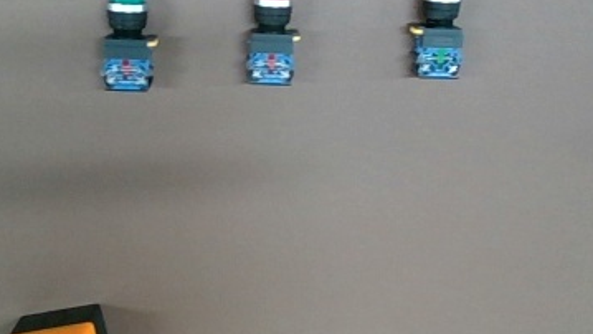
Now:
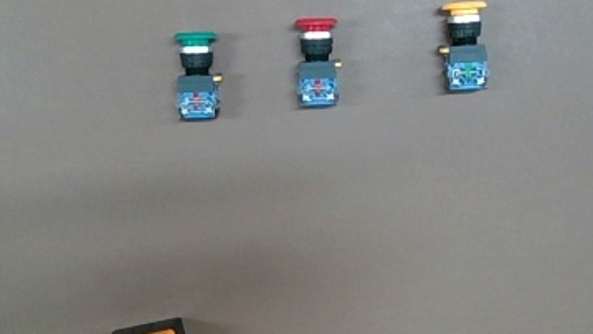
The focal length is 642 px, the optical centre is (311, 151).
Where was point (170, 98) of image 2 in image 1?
[94, 61]
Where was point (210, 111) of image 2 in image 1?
[142, 82]
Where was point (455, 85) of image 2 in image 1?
[424, 71]
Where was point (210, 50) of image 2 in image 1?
[145, 9]
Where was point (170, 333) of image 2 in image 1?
[89, 326]
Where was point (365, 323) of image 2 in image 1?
[303, 313]
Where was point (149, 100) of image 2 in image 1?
[66, 60]
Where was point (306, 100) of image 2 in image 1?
[256, 76]
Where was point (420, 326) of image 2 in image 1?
[360, 318]
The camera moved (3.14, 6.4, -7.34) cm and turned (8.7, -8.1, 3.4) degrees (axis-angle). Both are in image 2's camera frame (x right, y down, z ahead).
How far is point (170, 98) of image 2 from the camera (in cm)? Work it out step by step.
In image 1: (94, 61)
Lens distortion: small
With the camera's turn undone = (94, 61) rotated by (-8.7, 8.1, -3.4) degrees = (191, 170)
Parallax in y = 170 - 98 = 72 px
Pixels from centre = 170 - 151 = 19 px
Depth = (focal length · move down - pixels from centre · move ahead) / parallax = (642 · 6.4 - 19 · (-7.34)) / 72 = (4108.8 - (-139.46)) / 72 = 4248.26 / 72 = 59.0 cm
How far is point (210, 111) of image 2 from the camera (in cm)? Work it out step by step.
In image 1: (142, 82)
Lens distortion: small
With the camera's turn undone = (142, 82) rotated by (-8.7, 8.1, -3.4) degrees = (236, 188)
Parallax in y = 188 - 111 = 77 px
Pixels from centre = 188 - 151 = 37 px
Depth = (focal length · move down - pixels from centre · move ahead) / parallax = (642 · 6.4 - 37 · (-7.34)) / 77 = (4108.8 - (-271.58)) / 77 = 4380.38 / 77 = 56.9 cm
